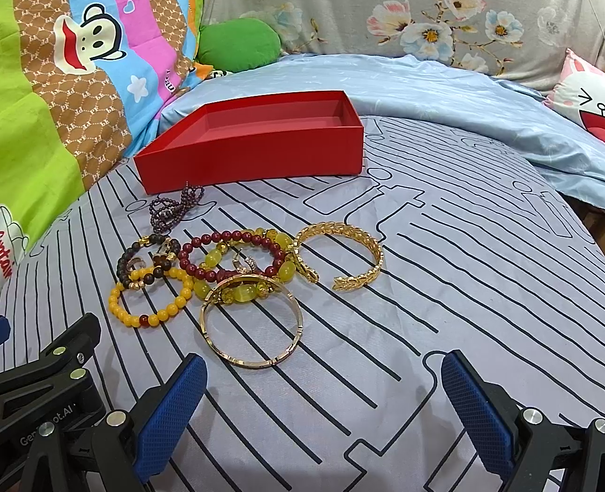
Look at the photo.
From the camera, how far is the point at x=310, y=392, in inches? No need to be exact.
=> About 5 in.
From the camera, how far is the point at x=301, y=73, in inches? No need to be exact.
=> About 28 in.
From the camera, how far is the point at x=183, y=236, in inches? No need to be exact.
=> About 9 in.
